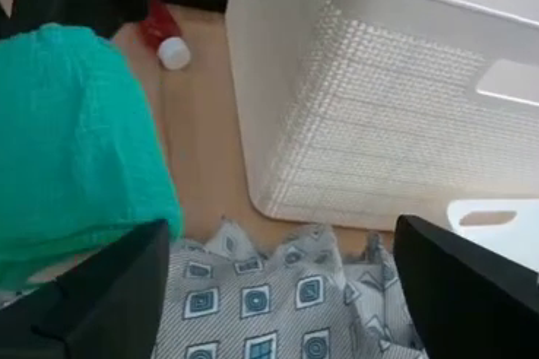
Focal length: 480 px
In my own camera frame, to point at the grey patterned cloth at 287,353 I have to go down.
